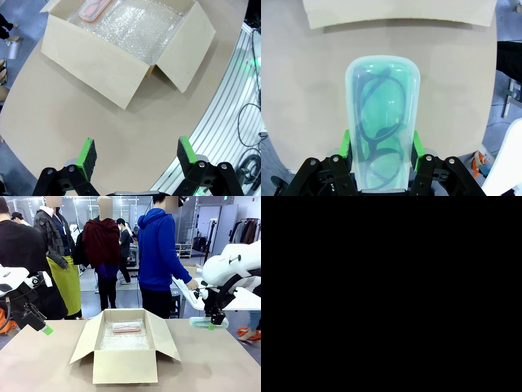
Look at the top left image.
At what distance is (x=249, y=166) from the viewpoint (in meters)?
0.49

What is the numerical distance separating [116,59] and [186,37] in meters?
0.18

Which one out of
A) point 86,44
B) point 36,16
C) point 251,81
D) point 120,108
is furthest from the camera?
point 36,16

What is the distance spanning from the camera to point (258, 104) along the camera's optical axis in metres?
0.53

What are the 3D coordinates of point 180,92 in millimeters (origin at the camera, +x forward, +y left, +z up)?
(405, -142, 22)

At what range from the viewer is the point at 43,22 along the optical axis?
4.889ft

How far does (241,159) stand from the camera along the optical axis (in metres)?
0.51

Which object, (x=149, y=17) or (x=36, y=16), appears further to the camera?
(x=36, y=16)

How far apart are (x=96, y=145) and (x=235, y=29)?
639 millimetres

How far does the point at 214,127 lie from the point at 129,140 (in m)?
0.37

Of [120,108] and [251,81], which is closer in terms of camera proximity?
[120,108]

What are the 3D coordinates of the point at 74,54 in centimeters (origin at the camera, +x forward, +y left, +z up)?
(36.5, 15.0, 12.1)

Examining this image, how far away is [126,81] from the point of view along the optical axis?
0.34 meters

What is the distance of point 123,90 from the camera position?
0.35 metres

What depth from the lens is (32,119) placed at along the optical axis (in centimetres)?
41.3

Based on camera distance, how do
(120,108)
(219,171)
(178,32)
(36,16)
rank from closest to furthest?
(219,171) < (178,32) < (120,108) < (36,16)

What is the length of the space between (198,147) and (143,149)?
0.895ft

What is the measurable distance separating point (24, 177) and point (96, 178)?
5.490 ft

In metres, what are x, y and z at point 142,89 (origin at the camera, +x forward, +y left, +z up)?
(0.409, -0.034, 0.031)

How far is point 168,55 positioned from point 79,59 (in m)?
0.22

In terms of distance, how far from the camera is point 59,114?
1.350 feet

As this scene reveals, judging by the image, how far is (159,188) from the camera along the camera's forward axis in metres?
0.50

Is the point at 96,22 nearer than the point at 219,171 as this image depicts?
No
